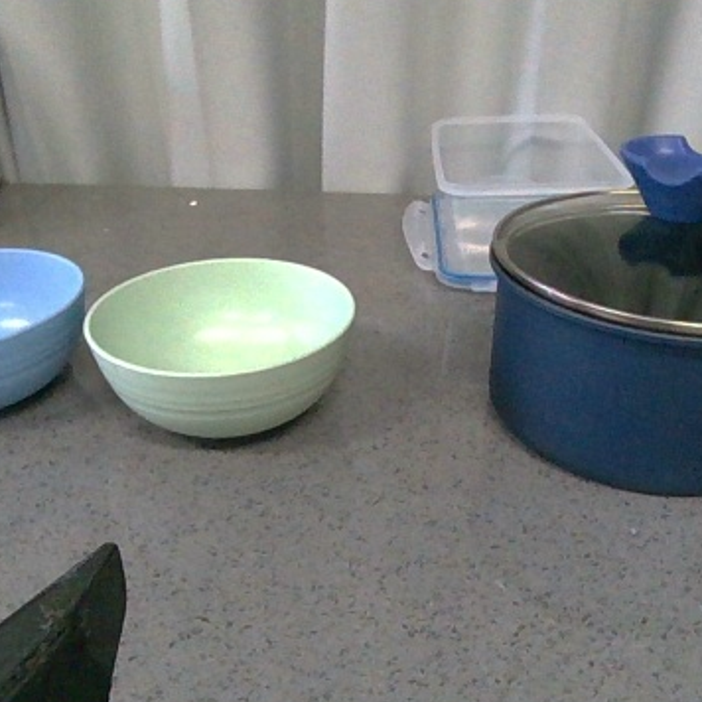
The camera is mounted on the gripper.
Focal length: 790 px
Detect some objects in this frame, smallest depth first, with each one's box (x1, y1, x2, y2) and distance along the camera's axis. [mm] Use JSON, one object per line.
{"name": "green bowl", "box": [85, 258, 355, 438], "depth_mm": 440}
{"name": "clear plastic container", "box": [428, 114, 633, 290], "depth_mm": 715}

